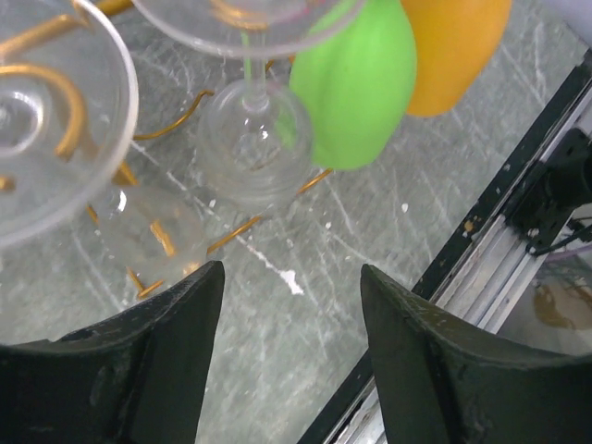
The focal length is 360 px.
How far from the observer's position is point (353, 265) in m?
0.45

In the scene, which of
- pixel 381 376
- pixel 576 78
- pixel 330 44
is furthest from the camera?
pixel 576 78

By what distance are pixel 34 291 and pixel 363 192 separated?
38.9 cm

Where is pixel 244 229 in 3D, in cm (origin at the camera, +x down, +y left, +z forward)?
(0.6, 5.9, 42.9)

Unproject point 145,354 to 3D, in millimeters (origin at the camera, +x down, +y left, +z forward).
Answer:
(27, 31, 75)

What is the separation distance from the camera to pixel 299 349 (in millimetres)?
420

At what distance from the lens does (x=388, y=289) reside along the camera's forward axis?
4.40 inches

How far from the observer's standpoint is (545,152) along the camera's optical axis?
53.2 cm

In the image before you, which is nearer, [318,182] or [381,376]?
[381,376]

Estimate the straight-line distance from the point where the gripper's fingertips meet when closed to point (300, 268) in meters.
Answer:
0.29

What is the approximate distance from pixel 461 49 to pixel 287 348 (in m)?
0.34

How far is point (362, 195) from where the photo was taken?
46.3 cm

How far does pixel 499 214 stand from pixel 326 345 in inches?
11.90

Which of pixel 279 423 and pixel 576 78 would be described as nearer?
pixel 279 423

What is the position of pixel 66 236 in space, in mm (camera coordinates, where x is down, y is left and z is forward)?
(13, 249, 391)

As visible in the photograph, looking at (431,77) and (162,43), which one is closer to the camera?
(431,77)

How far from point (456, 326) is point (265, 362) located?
0.36m

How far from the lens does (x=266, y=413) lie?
1.321ft

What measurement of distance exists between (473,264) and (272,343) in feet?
0.93

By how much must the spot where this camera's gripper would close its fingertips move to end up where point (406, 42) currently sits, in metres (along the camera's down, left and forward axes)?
(-0.115, -0.058, 0.041)

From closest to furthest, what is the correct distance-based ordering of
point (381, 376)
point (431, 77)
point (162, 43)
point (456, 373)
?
point (456, 373)
point (381, 376)
point (431, 77)
point (162, 43)

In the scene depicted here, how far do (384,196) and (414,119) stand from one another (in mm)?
121

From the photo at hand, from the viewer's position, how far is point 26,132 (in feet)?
0.29

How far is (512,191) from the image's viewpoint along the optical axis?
0.51 meters

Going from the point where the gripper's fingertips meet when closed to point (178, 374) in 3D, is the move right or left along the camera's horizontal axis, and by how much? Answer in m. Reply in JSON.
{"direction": "left", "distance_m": 0.032}

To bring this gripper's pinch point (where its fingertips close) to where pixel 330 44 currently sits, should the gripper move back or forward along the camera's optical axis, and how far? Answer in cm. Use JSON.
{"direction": "forward", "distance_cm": 3.7}

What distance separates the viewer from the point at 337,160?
25.4cm
